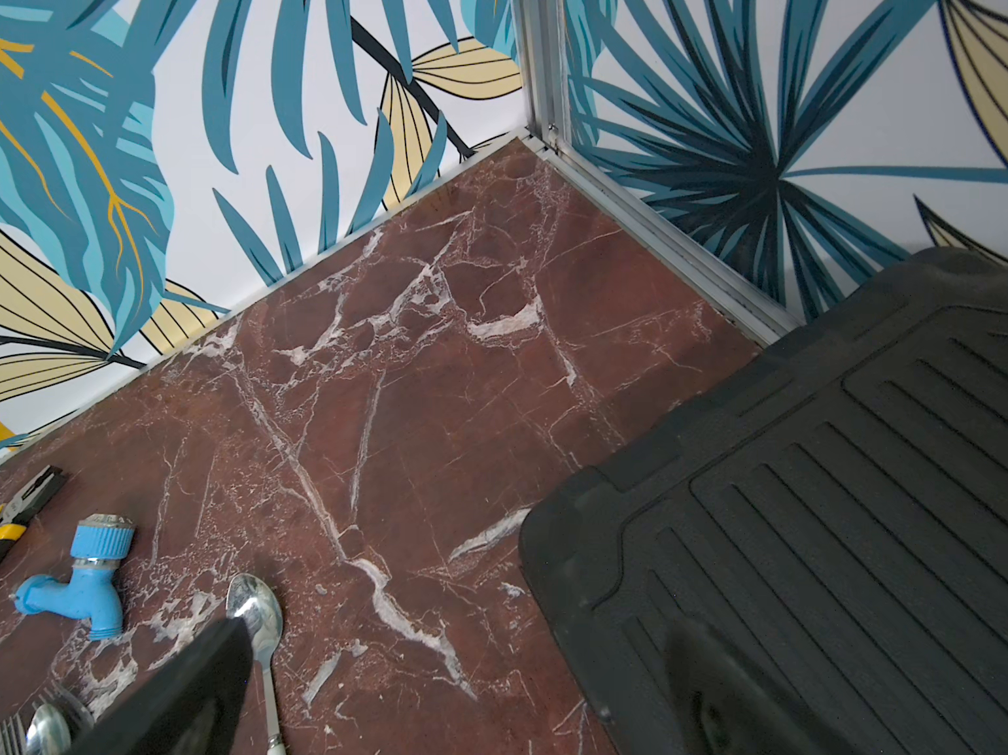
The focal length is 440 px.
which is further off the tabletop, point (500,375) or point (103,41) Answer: Point (103,41)
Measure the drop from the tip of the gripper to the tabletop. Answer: 194 millimeters
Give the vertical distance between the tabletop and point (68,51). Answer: 214 millimeters
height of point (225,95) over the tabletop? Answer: 145 millimeters
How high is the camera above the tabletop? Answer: 298 millimeters
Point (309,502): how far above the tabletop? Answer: 0 millimeters
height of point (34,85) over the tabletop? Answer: 208 millimeters
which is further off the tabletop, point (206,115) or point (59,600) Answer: Point (206,115)
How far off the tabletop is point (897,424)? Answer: 78 millimeters
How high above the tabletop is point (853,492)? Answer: 78 millimeters
